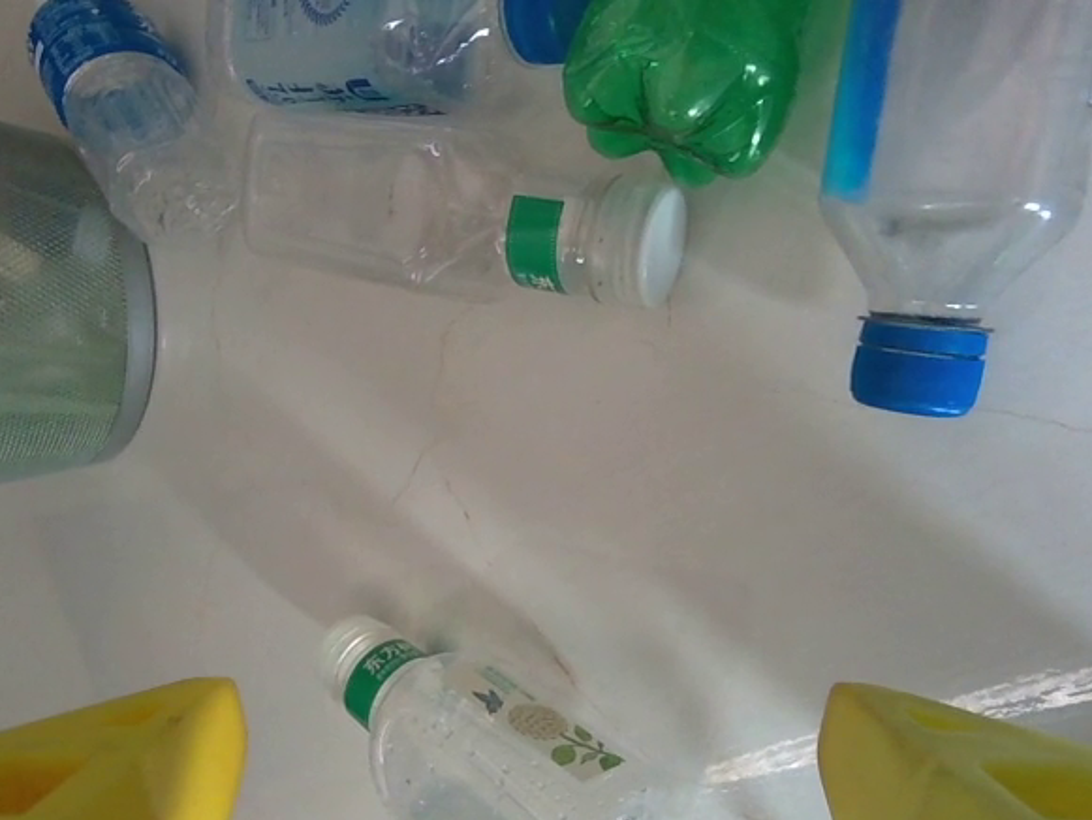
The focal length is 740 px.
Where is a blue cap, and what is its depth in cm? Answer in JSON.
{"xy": [921, 367], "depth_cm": 17.9}
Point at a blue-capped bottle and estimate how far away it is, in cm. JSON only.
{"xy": [959, 155], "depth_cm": 16.1}
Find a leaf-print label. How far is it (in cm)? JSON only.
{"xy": [570, 743], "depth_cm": 24.8}
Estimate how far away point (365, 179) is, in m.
0.257
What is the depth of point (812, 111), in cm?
22.1
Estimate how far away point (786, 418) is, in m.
0.239
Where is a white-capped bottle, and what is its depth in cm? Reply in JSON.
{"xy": [515, 790], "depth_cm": 23.9}
